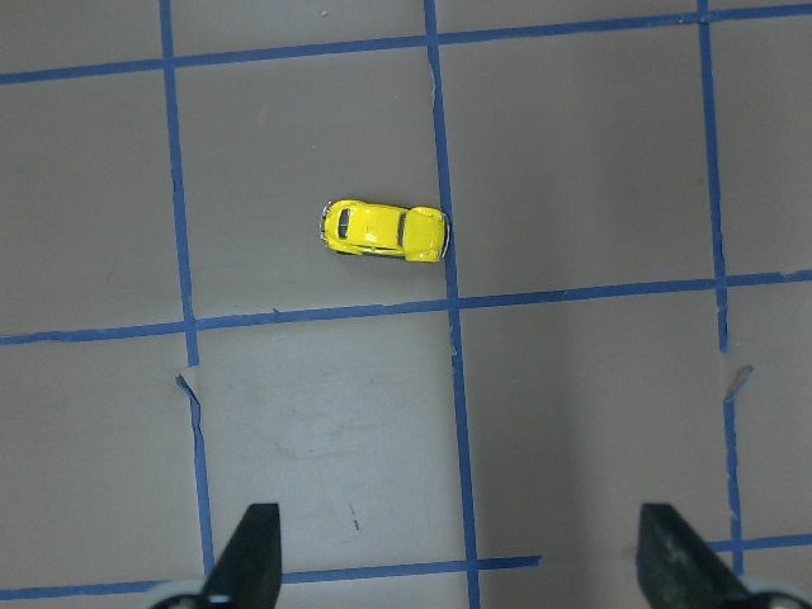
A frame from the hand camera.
Please say distance from gripper finger tip until the car. [millimetres] Digits only.
365

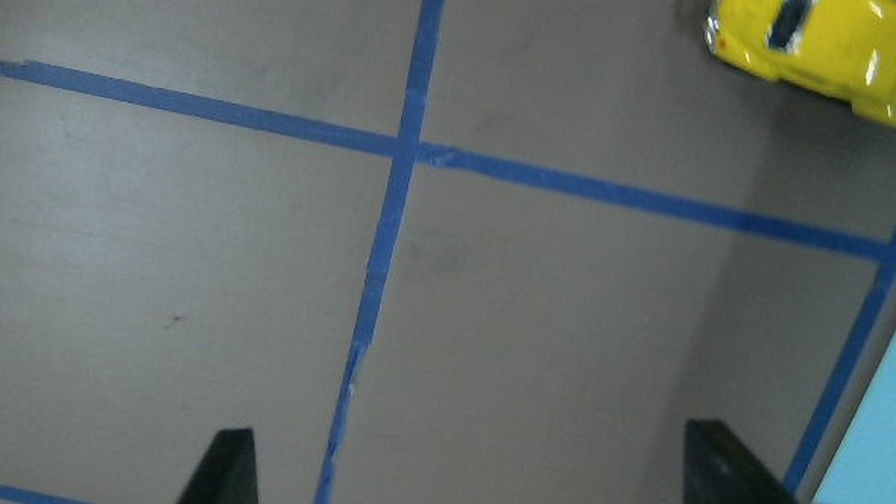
Please say distance from gripper finger tip until the car. [millimetres] Digits only.
219

